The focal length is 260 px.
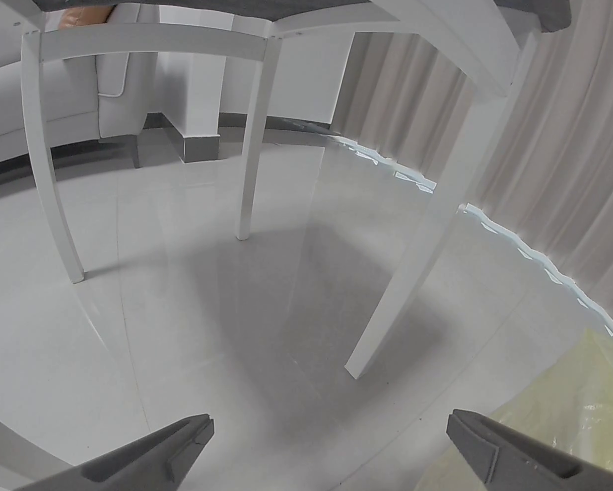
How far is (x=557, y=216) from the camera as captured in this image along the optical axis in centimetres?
87.4

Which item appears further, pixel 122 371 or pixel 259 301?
pixel 259 301

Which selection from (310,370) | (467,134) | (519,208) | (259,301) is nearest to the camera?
(467,134)

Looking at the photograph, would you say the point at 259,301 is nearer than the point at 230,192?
Yes

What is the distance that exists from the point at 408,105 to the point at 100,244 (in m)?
1.671

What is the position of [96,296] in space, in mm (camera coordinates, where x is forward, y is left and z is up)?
(352, 348, -70)

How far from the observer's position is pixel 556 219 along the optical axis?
880 millimetres

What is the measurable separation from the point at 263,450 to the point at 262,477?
0.102 ft

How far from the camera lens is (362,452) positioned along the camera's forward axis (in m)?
0.236

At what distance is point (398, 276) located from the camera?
24.4cm

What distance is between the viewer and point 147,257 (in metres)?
0.456

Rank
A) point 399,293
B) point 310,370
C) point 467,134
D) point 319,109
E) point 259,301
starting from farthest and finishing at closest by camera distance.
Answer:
point 319,109, point 259,301, point 310,370, point 399,293, point 467,134

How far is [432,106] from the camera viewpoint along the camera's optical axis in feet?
4.345

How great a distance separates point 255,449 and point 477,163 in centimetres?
34.5

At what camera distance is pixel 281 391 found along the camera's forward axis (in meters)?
0.292

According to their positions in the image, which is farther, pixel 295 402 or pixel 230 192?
pixel 230 192

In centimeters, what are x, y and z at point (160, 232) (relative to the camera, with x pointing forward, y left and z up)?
(52.9, 31.9, 3.7)

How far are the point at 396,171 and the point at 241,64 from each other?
1153mm

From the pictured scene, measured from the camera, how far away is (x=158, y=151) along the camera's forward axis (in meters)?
0.999

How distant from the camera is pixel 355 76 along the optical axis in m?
1.740

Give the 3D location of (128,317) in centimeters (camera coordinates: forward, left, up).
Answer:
(33.5, 27.1, -9.9)

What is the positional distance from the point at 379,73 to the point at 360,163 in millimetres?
735

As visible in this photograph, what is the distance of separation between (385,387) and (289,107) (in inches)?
74.10
